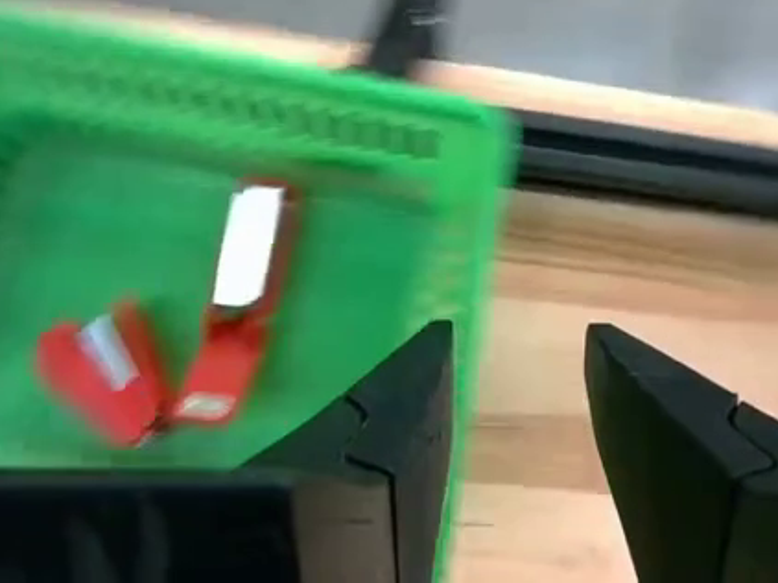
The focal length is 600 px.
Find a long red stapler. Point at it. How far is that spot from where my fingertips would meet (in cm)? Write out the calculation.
Where the fingertips would meet: at (524, 361), depth ≈ 11.0 cm
Long red stapler: at (238, 297), depth ≈ 16.4 cm
Ahead = object depth - fingertip depth = 16.4 - 11.0 = 5.4 cm
Right of the fingertips ≈ -7.3 cm
Down from the fingertips ≈ -0.8 cm
Distance = √(ahead² + right² + down²) = √(5.4² + (-7.3)² + (-0.8)²) = 9.1 cm
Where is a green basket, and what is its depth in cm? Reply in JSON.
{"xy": [41, 233], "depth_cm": 17.4}
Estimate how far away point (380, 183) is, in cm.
18.1
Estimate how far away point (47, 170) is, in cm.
17.7
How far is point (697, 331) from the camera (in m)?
0.196
